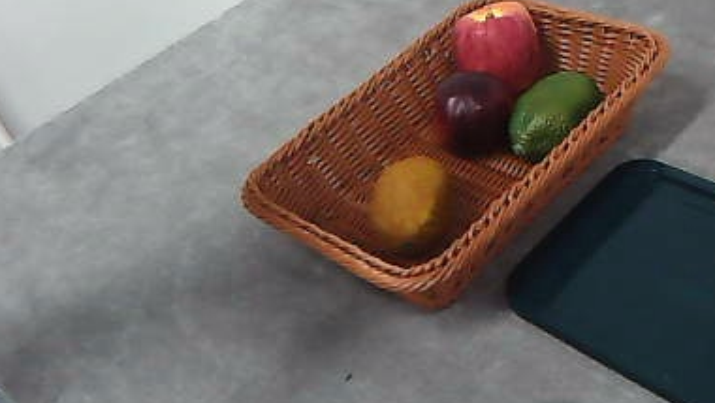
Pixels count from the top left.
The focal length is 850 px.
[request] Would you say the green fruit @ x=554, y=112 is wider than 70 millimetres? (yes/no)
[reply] No
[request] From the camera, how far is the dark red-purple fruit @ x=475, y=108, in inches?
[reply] 24.0 inches
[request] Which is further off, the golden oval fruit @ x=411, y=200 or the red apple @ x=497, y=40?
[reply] The red apple
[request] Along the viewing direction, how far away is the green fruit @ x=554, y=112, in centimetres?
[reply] 59.2 centimetres
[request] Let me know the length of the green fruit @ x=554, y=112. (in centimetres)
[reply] 7.7 centimetres
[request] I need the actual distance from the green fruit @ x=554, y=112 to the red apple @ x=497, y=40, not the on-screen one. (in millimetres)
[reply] 88 millimetres
